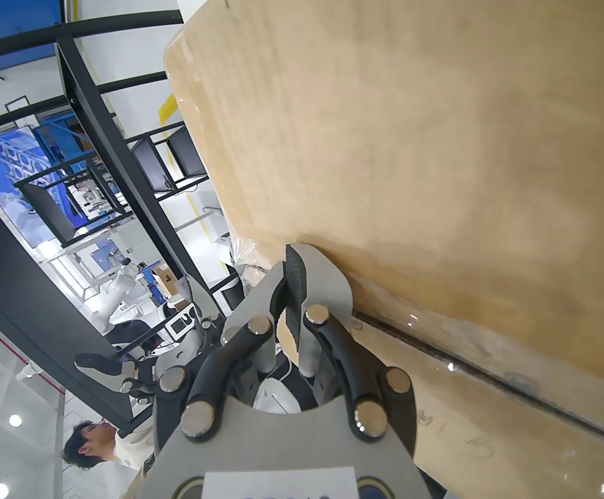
[INFO] estimated depth of the spot at pixel x=272, y=388: 32.0 cm.
[INFO] which farther the spot at pixel x=318, y=288 vs the spot at pixel x=65, y=352: The spot at pixel x=65, y=352.
[INFO] depth to the spot at pixel x=360, y=396: 6.2 cm.
[INFO] camera depth of the spot at pixel x=198, y=298: 23.3 cm.
[INFO] the spot at pixel x=213, y=318 depth from viewpoint: 23.9 cm.
[INFO] the spot at pixel x=306, y=438 distance from lens: 5.8 cm.
